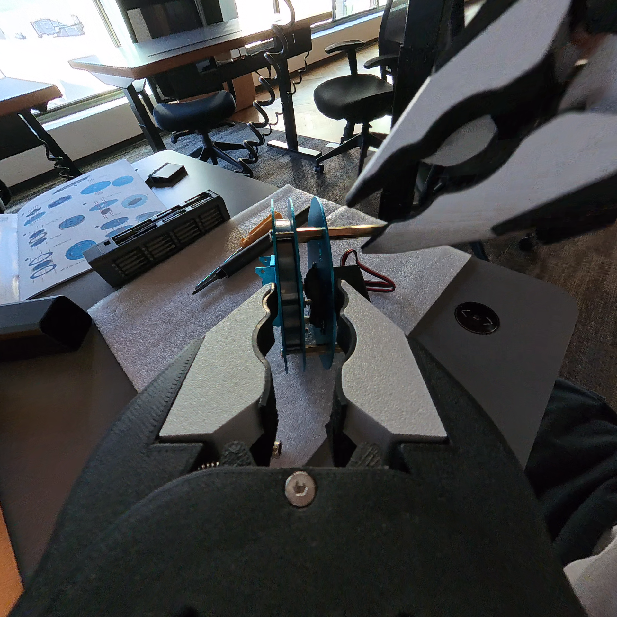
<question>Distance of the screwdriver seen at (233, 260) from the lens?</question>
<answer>286 millimetres</answer>
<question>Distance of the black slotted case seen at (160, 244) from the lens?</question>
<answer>316 millimetres</answer>
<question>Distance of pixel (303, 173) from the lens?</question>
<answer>1913 millimetres</answer>
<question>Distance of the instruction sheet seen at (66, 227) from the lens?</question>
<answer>393 millimetres</answer>
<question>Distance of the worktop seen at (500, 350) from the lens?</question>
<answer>208 millimetres</answer>
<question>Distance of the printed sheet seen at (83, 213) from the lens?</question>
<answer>410 millimetres</answer>
